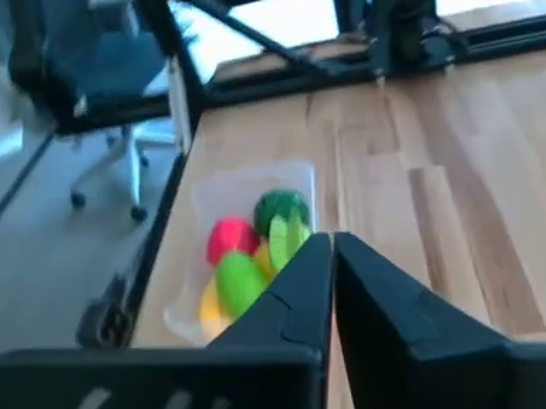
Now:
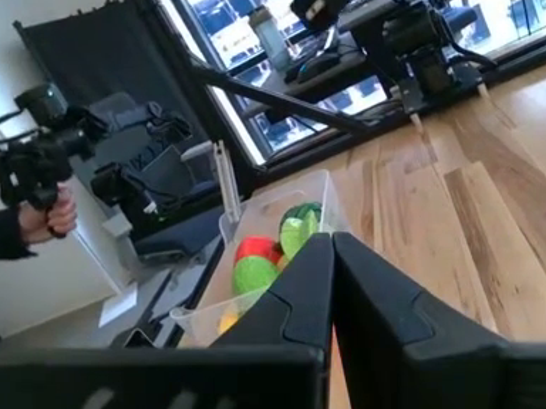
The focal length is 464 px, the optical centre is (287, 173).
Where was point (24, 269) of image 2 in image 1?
out of view
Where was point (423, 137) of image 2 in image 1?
[386, 107]
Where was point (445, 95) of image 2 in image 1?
[415, 66]
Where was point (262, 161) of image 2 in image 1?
[206, 77]
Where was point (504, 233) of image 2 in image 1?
[458, 264]
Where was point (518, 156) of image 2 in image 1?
[476, 175]
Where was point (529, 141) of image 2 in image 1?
[487, 158]
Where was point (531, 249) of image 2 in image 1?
[479, 289]
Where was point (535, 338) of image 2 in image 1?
hidden
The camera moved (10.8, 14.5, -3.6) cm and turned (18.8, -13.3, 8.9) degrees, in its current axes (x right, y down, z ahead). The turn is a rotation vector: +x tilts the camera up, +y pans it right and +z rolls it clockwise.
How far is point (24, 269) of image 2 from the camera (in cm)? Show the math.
Same point in image 1: out of view, so can't triangulate
Estimated depth ≈ 348.5 cm
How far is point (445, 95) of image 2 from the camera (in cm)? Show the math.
Same point in image 1: (415, 66)
Lens distortion: small
With the camera's turn undone = (415, 66) rotated by (-18.8, 13.3, -8.9) degrees = (528, 189)
Disparity in y = 189 - 95 = 94 px
Pixels from centre = 189 - 173 = 16 px
Depth = (focal length × move down - pixels from centre × move ahead) / disparity = (464 × 14.5 - 16 × (-3.6)) / 94 = (6728 - (-57.6)) / 94 = 6785.6 / 94 = 72.2 cm
